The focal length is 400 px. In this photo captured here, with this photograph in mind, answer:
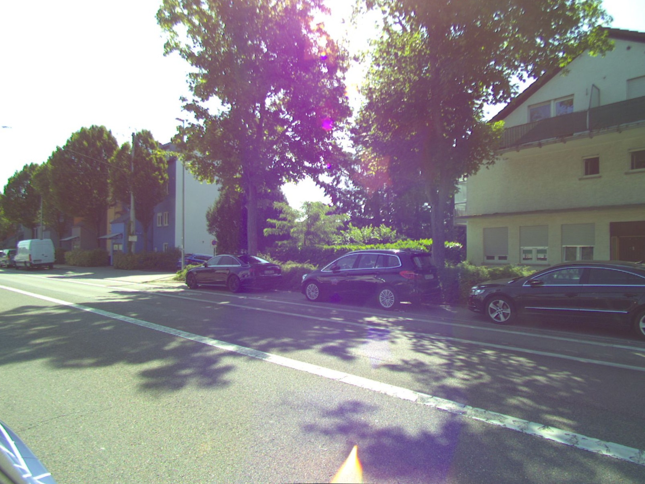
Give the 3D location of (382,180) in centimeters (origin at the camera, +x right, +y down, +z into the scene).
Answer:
(510, -501, 3392)

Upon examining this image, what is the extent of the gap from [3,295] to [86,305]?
491 centimetres

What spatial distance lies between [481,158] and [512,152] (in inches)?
295

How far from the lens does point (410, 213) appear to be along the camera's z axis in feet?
110

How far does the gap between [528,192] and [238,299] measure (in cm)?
1376

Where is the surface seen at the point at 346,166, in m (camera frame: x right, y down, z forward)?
(2.25, -6.85, 37.72)

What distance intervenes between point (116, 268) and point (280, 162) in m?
21.1

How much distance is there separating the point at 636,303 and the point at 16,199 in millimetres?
63784

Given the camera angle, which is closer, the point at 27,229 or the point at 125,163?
the point at 125,163

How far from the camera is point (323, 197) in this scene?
36556 millimetres

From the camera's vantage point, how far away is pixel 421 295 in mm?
10285

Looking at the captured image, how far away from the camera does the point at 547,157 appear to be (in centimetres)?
1765

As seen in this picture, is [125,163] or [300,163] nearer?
[300,163]

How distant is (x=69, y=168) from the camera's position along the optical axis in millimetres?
38265

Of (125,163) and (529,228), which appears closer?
(529,228)

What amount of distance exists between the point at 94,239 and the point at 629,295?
47966 millimetres

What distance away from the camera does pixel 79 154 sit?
3773 centimetres

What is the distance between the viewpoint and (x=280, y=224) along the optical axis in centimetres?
2352

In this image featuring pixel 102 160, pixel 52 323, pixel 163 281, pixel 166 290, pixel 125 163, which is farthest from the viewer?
pixel 102 160

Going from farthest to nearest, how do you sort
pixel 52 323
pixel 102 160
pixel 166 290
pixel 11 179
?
pixel 11 179 > pixel 102 160 > pixel 166 290 > pixel 52 323

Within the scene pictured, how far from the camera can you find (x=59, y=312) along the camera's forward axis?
9441mm

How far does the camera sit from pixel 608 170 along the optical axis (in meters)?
15.9

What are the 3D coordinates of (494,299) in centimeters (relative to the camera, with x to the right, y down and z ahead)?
(386, 126, 896)
